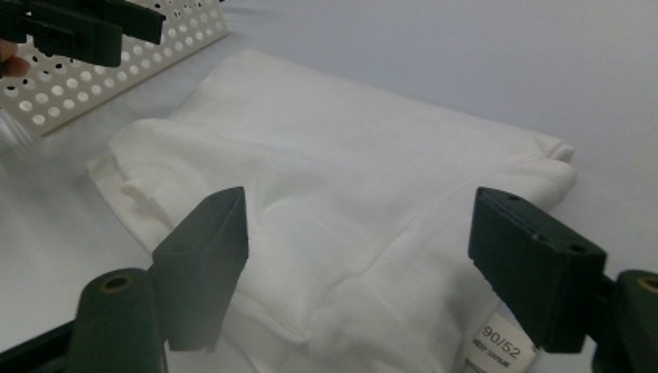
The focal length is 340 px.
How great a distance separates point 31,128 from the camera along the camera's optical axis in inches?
12.20

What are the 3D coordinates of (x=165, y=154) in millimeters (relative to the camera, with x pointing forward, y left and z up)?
(217, 105, 20)

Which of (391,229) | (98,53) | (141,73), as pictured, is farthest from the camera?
(141,73)

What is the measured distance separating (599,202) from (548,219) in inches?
4.35

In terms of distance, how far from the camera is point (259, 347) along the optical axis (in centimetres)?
13.7

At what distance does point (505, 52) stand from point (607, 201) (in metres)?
0.152

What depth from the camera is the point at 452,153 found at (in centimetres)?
17.0

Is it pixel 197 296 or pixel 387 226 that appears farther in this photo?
pixel 387 226

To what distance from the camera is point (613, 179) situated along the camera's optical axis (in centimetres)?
16.2

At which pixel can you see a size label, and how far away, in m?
(497,345), 0.124 m

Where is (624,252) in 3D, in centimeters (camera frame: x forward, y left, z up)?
(13.7, -12.2, -2.8)

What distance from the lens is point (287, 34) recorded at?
1.245ft

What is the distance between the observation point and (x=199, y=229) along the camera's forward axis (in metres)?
0.074

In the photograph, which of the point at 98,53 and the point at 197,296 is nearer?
the point at 197,296

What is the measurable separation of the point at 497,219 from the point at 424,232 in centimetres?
4.4

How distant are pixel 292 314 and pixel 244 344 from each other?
0.097 ft

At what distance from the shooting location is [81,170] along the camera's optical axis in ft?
0.887

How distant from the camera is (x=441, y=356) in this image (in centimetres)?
9.3
